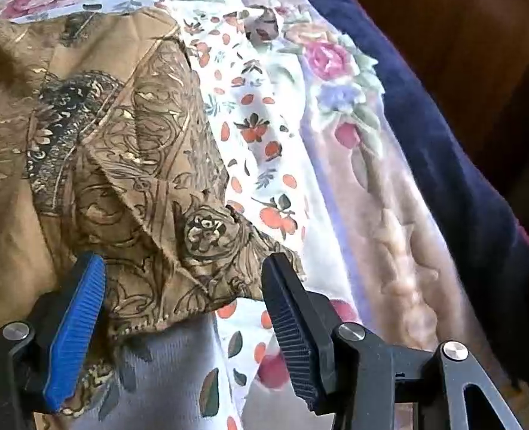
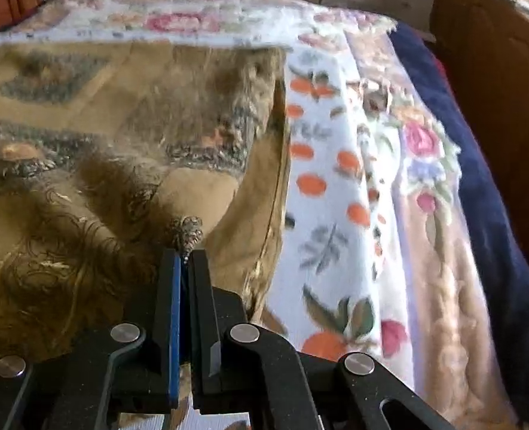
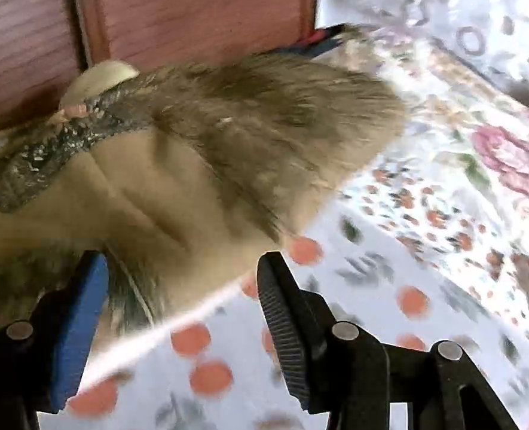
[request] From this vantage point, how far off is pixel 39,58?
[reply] 19.5 in
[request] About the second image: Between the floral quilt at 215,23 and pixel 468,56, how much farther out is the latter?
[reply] 12.4 in
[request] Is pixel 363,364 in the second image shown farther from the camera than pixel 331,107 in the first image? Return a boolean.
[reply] False
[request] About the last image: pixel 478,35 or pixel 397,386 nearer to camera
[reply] Pixel 397,386
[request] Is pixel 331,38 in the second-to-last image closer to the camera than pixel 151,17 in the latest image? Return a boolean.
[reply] False
